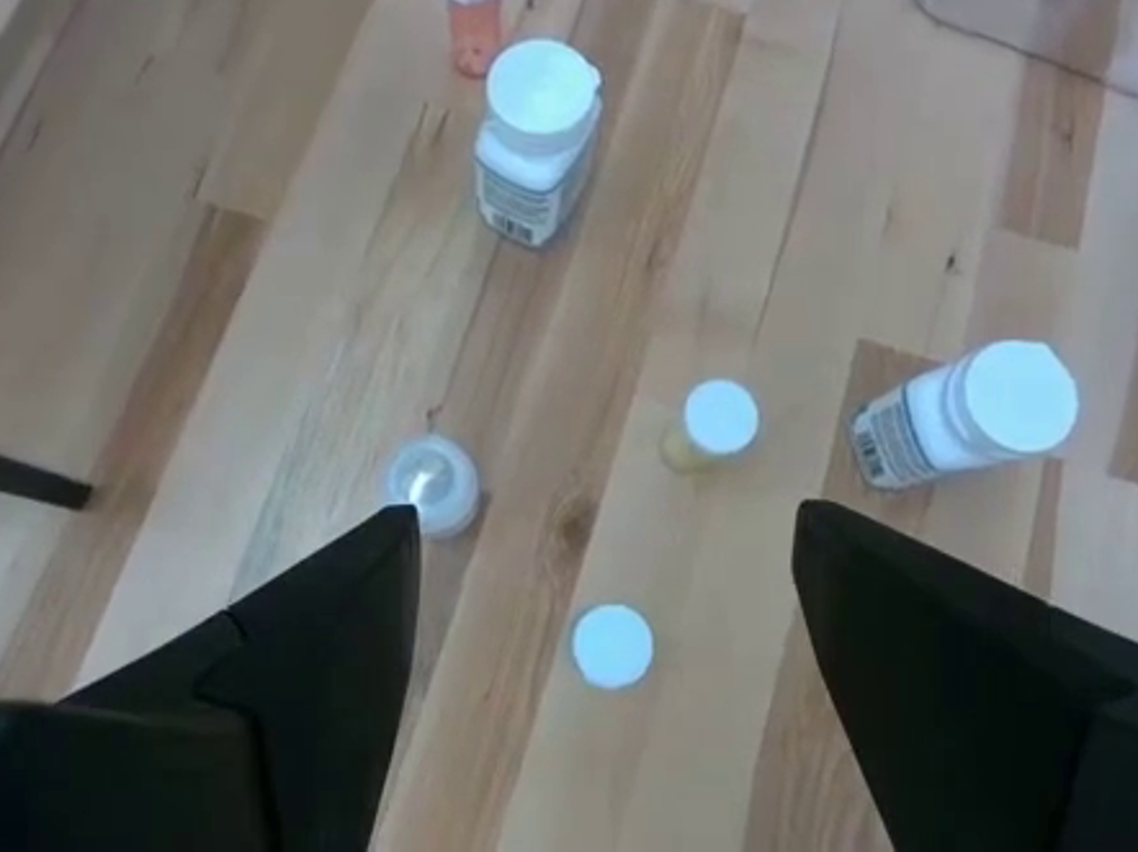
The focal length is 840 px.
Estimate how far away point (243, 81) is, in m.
0.388
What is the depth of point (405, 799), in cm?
31.7
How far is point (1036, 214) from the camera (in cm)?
38.6
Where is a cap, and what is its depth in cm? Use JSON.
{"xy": [611, 631], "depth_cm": 27.4}
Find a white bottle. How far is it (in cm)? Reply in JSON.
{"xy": [982, 413], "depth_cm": 27.5}
